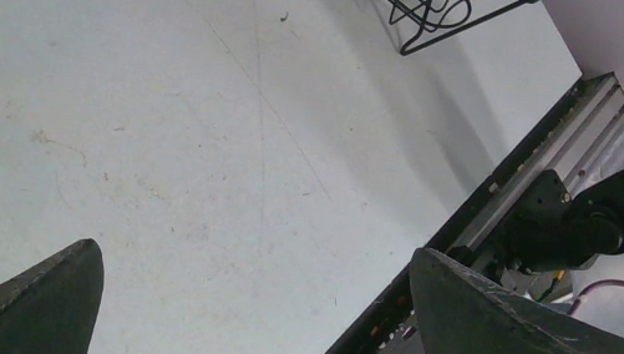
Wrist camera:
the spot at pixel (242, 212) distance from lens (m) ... 0.427
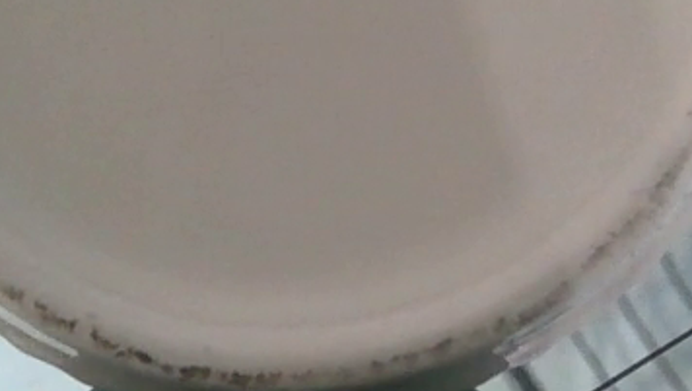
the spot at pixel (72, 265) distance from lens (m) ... 0.085
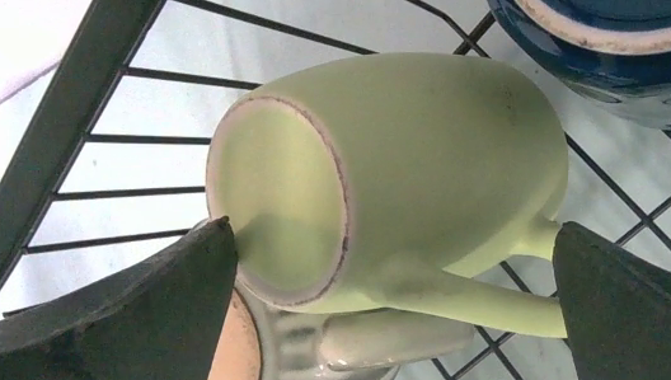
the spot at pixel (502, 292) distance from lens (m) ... 0.135
